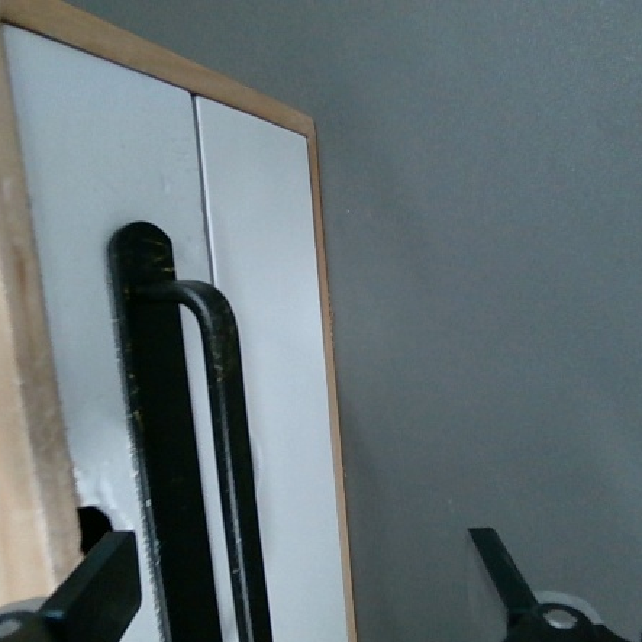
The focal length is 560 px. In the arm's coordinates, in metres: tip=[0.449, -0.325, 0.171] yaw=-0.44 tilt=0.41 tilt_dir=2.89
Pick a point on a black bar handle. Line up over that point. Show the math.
Black bar handle: at (200, 297)
Going straight down, the gripper lands at: (442, 413)
Offset right in the picture ~ -0.046 m
Offset up in the picture ~ 0.077 m
Picture right, in the arm's axes = (cos(yaw), sin(yaw)) = (cos(-0.44), sin(-0.44)) = (0.905, -0.426)
Picture up, in the arm's axes = (-sin(yaw), cos(yaw)) = (0.426, 0.905)
Move = offset right * picture right + offset up * picture up = -0.046 * (0.905, -0.426) + 0.077 * (0.426, 0.905) = (-0.009, 0.089) m
Target = tip + move = (0.449, -0.325) + (-0.009, 0.089) = (0.440, -0.236) m
Length of the move = sqrt((-0.009)**2 + 0.089**2) = 0.089 m
Lined up to begin with (within 0.02 m)? 0.089 >= 0.02, so no
